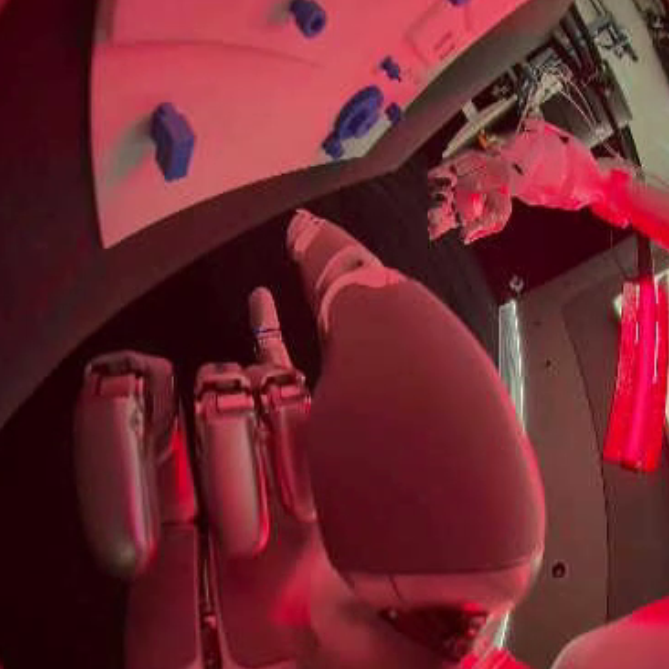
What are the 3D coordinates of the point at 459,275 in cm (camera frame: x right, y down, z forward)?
(97.4, -37.5, 178.4)

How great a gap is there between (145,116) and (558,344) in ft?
8.718

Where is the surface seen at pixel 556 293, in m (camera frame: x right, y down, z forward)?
(2.281, -0.352, 1.949)

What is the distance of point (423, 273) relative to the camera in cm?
137.6

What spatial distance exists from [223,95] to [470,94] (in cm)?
64.6

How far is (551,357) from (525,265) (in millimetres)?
860

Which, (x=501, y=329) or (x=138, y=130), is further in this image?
(x=501, y=329)

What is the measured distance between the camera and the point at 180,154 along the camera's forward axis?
87 millimetres

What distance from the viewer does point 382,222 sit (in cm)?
122.2

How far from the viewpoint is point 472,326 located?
1.742 m

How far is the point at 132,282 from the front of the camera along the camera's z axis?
0.190 metres

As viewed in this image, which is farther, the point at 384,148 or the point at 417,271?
the point at 417,271

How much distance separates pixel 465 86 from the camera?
0.382 metres

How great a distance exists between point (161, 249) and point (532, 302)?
2990mm

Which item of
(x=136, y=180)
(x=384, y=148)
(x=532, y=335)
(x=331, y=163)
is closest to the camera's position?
(x=136, y=180)

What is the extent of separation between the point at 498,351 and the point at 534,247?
963 millimetres

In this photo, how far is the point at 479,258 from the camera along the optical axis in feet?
7.645

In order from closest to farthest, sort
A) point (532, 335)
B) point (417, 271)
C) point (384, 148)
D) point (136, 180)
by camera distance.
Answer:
point (136, 180) → point (384, 148) → point (417, 271) → point (532, 335)

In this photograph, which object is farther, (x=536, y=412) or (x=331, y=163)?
(x=536, y=412)

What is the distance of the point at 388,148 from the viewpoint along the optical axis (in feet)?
1.549

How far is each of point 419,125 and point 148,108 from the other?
1.769 feet

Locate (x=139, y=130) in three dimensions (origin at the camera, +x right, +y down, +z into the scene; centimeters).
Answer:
(-9.3, -7.9, 8.3)

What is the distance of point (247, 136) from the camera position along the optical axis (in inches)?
6.17
